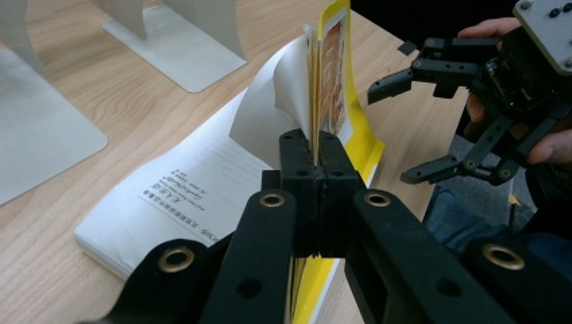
How far does the point at (55, 132) lie from the point of view of this shot? Reply in plain English.
=> Approximately 22.2 cm.
Could you tell me how far apart the point at (33, 41) and the point at (240, 56) really are? Reply in plain English.
=> Roughly 19.2 cm in a straight line.
distance from camera to the white printed pages at (182, 196)? Reply in plain English. Answer 'None' if you can't see it.
=> Somewhere near 22.2 cm.
